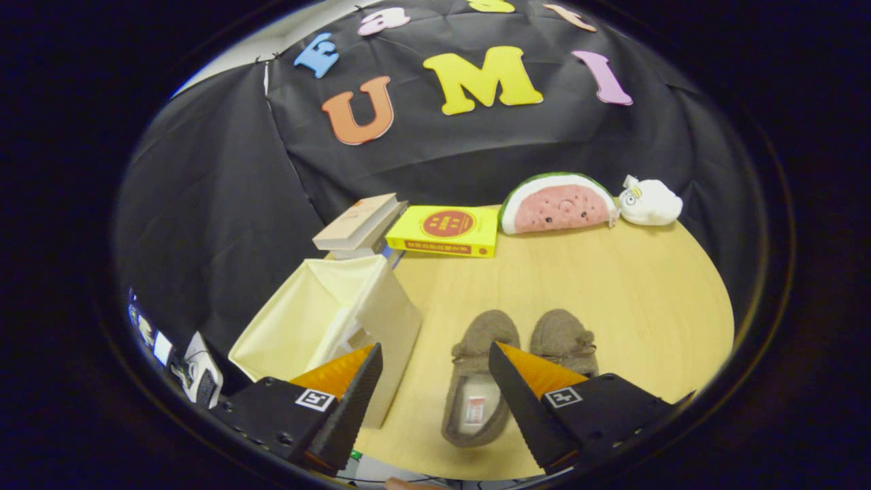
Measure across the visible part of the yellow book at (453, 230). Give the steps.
Actual size ≈ 25.8 cm
Endpoints: (392, 227), (496, 233)
Apparent size = √((496 − 392)² + (233 − 227)²) = 104 px
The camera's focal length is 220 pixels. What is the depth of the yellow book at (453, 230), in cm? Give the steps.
Depth = focal length × actual size / apparent size = 220 × 25.8 / 104 = 54.6 cm
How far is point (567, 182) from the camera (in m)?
0.430
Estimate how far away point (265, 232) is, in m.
0.784
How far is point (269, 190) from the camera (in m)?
0.760
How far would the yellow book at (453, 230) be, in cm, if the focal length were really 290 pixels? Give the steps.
Depth = focal length × actual size / apparent size = 290 × 25.8 / 104 = 71.9 cm
